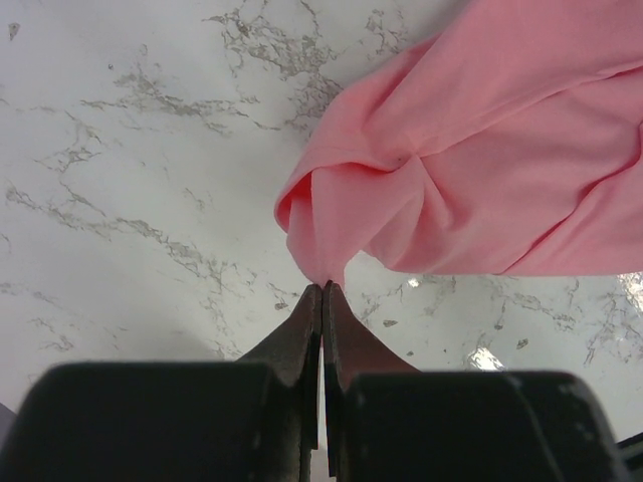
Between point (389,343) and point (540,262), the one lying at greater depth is point (389,343).
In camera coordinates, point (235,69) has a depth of 24.3 cm.
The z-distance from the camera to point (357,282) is 29.4 cm.
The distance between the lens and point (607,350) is 30.2 cm.
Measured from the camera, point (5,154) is 27.6 cm away.
